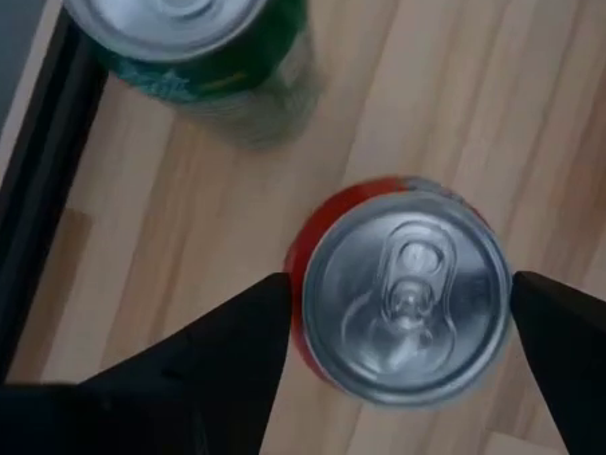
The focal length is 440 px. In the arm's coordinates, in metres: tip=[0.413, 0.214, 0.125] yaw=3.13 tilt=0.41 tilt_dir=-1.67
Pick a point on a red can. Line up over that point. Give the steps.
Red can: at (404, 373)
Where the gripper would land: (398, 293)
Error right in the image ≈ 0.000 m
Error up in the image ≈ -0.018 m
Image right, in the arm's axes = (cos(yaw), sin(yaw)) = (cos(3.13), sin(3.13)) = (-1.000, 0.012)
Image up, in the arm's axes = (-sin(yaw), cos(yaw)) = (-0.012, -1.000)
Move = error right × image right + error up × image up = 0.000 × (-1.000, 0.012) + (-0.018) × (-0.012, -1.000) = (0.000, 0.018) m
Target = tip + move = (0.413, 0.214) + (0.000, 0.018) = (0.413, 0.232) m
Length of the move = √(0.000² + 0.018²) = 0.018 m
Lined up before the move (within 0.02 m)? 0.018 < 0.02, so yes
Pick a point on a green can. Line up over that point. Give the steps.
Green can: at (195, 26)
Where the gripper would land: (398, 293)
Error right in the image ≈ -0.050 m
Error up in the image ≈ 0.064 m
Image right, in the arm's axes = (cos(yaw), sin(yaw)) = (cos(3.13), sin(3.13)) = (-1.000, 0.012)
Image up, in the arm's axes = (-sin(yaw), cos(yaw)) = (-0.012, -1.000)
Move = error right × image right + error up × image up = -0.050 × (-1.000, 0.012) + 0.064 × (-0.012, -1.000) = (0.049, -0.065) m
Target = tip + move = (0.413, 0.214) + (0.049, -0.065) = (0.462, 0.149) m
Length of the move = √(0.049² + (-0.065)²) = 0.081 m
Lined up before the move (within 0.02 m)? 0.081 ≥ 0.02, so no
